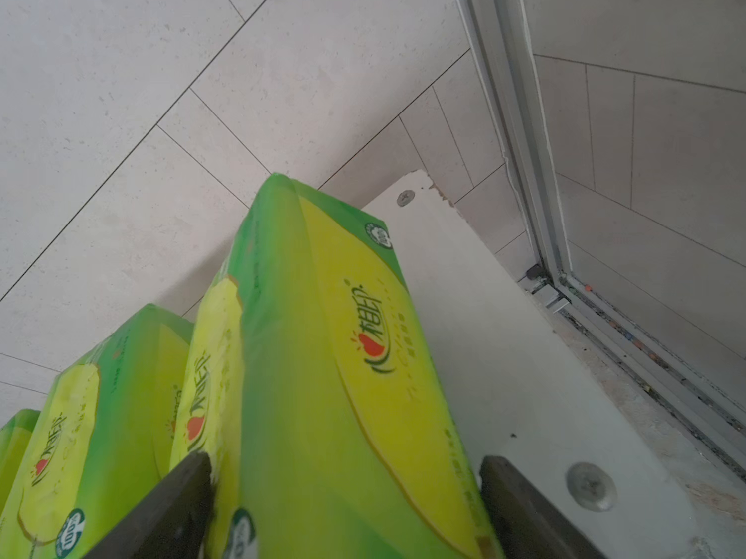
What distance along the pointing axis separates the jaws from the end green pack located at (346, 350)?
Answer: 1.0 cm in the pointing direction.
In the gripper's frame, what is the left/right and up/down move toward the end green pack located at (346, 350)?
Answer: Shift it 0.0 cm right and 3.1 cm up.
